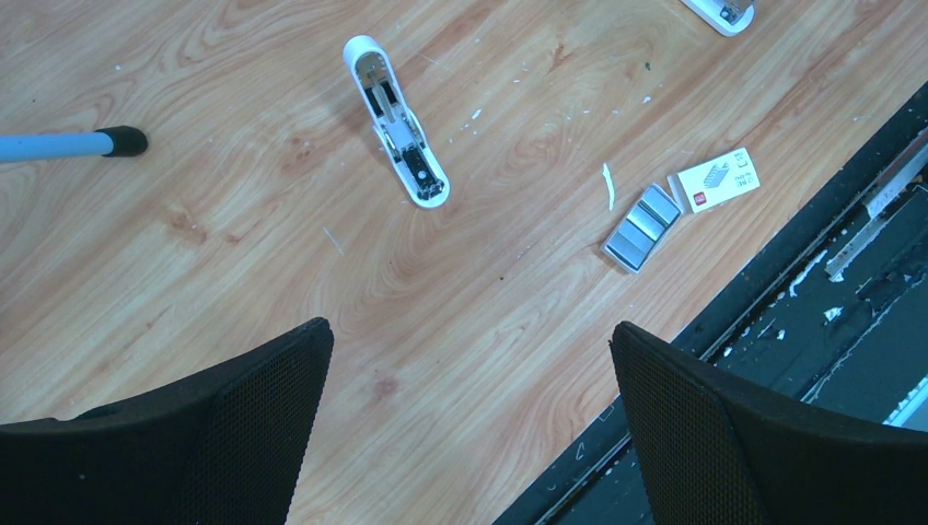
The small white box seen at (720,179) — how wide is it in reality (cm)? Probably around 2.9cm.
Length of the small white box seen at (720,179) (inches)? It measures roughly 2.3in.
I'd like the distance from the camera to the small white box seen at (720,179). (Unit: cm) 32.6cm from the camera.
